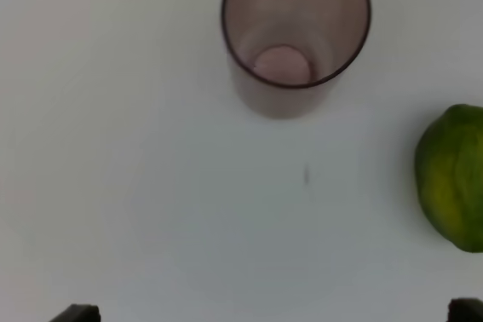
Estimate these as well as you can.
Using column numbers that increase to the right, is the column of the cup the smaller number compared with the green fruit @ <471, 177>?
yes
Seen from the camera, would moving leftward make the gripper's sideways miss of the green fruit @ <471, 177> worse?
yes
